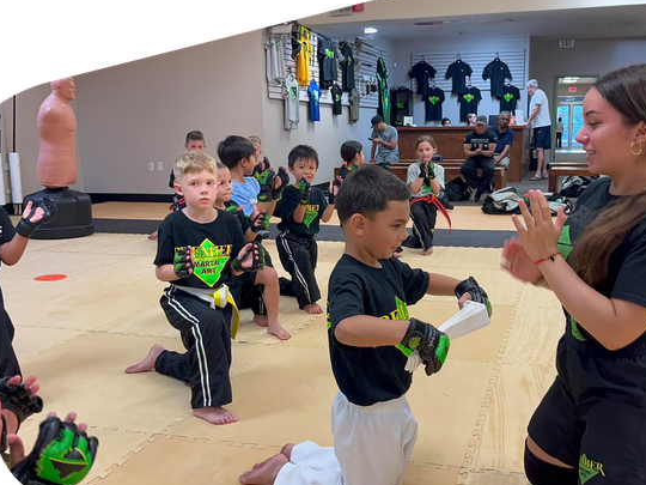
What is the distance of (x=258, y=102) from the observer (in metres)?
3.79

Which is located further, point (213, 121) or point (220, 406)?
point (213, 121)

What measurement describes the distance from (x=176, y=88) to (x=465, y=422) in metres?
1.74

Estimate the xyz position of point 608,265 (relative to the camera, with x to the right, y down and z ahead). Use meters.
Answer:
(0.73, 0.06, 1.45)

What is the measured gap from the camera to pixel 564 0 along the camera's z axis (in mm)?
3463

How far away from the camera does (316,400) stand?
2.66m

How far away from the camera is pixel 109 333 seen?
367 cm

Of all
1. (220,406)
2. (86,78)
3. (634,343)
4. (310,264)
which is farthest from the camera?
(310,264)

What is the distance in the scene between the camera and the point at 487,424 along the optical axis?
2337 mm

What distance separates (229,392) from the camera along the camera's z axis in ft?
8.59

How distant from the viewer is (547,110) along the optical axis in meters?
11.2

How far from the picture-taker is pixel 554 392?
1.77 metres

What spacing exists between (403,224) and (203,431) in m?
1.34

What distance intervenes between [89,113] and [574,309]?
5.80 ft

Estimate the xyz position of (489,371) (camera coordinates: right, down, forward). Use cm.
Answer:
(83, 64, 287)

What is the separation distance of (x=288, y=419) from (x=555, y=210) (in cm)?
563

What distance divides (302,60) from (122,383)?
75.1 inches

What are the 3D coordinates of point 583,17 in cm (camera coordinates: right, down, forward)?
(261, -226, 566)

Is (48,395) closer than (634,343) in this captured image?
No

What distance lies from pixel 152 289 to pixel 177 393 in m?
1.91

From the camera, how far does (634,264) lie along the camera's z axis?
53.1 inches

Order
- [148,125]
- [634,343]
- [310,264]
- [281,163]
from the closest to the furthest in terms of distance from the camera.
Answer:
[634,343], [148,125], [310,264], [281,163]

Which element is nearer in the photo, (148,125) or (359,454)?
(359,454)
